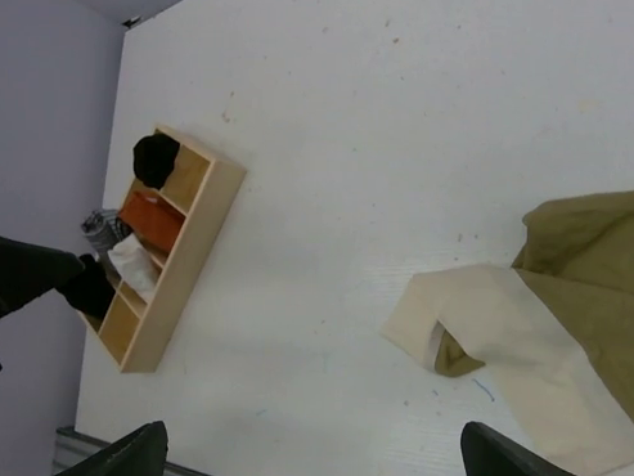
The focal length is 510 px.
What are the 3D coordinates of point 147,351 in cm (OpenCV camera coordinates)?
(-20.0, 13.5, 59.5)

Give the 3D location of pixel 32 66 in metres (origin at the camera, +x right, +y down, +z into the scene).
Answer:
(-0.436, -0.263, 0.769)

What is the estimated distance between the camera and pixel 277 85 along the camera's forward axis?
1.951 ft

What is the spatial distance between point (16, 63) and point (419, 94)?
24.57 inches

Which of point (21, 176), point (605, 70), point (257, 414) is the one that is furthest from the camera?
point (21, 176)

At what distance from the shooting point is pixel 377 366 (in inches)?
17.60

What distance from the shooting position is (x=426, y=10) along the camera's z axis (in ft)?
1.58

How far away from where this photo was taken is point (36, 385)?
70.3 cm

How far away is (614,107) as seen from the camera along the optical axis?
0.38 m

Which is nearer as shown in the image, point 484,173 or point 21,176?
point 484,173

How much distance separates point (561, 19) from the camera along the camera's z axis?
0.41 meters

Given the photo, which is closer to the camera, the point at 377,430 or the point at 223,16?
the point at 377,430

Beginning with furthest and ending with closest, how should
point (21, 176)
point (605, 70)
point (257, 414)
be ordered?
point (21, 176) → point (257, 414) → point (605, 70)

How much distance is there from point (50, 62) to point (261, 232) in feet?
1.66

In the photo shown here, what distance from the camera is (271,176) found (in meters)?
0.57

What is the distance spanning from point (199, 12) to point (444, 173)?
439mm

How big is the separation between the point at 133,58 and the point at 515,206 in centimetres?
64.2

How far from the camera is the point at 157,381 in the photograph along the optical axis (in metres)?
0.62

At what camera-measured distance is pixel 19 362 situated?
68.6 centimetres

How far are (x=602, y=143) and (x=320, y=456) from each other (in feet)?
1.19

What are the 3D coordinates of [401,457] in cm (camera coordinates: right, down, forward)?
(7.1, 18.4, 42.1)

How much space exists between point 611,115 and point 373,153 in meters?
0.21
